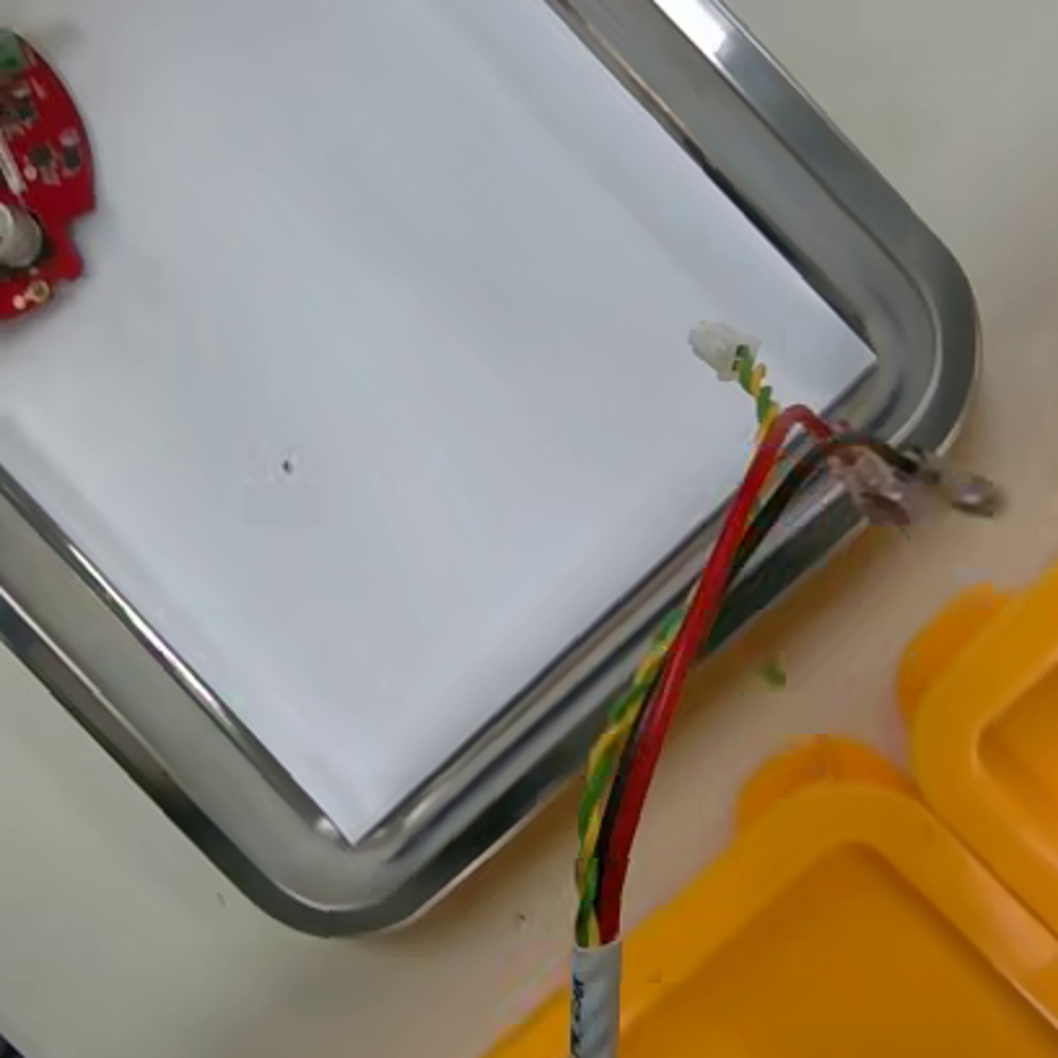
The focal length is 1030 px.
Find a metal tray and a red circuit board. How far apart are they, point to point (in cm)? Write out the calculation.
Metal tray: at (919, 325), depth ≈ 25.4 cm
Red circuit board: at (42, 146), depth ≈ 29.2 cm
Gap in the image plane ≈ 24.8 cm
Depth gap = 29.2 - 25.4 = 3.8 cm
Straight-line distance = sqrt(gap in the image plane^2 + depth gap^2) = sqrt(24.8^2 + 3.8^2) = 25.1 cm
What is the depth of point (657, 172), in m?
0.28
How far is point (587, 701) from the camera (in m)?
0.28
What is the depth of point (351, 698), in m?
0.31
